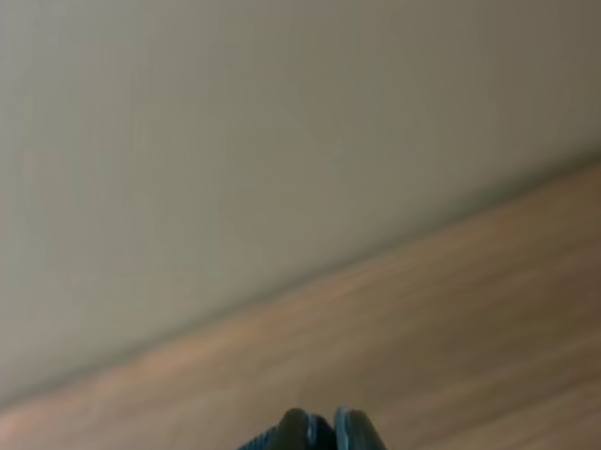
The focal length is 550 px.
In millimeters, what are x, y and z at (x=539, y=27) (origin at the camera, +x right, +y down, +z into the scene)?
(128, -106, 286)

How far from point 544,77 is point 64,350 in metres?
0.314

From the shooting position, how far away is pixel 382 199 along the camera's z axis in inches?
12.64

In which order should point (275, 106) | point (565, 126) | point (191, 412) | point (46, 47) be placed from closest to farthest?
1. point (46, 47)
2. point (275, 106)
3. point (191, 412)
4. point (565, 126)

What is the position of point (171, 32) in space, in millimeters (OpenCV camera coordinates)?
(-52, -78, 223)

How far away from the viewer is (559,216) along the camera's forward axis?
13.88 inches

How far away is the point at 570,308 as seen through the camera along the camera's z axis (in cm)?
30.0

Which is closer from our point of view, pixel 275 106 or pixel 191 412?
pixel 275 106

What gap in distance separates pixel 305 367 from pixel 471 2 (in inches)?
8.25

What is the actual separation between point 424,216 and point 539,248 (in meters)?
0.075

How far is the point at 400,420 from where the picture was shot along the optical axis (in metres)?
0.271

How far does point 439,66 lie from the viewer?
0.911ft

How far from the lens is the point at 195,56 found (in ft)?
0.761

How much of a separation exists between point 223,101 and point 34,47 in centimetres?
7.7

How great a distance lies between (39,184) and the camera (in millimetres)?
242

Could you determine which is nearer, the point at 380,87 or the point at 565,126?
the point at 380,87

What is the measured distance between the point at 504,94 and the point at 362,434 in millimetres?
272

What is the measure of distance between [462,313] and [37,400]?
0.832 feet

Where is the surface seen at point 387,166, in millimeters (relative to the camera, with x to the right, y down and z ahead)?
(50, -33, 306)

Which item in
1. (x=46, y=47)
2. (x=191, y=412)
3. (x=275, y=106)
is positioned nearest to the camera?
(x=46, y=47)

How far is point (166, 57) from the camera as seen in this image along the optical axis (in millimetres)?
229

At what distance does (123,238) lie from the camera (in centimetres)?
27.4

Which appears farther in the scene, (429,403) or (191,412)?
(191,412)
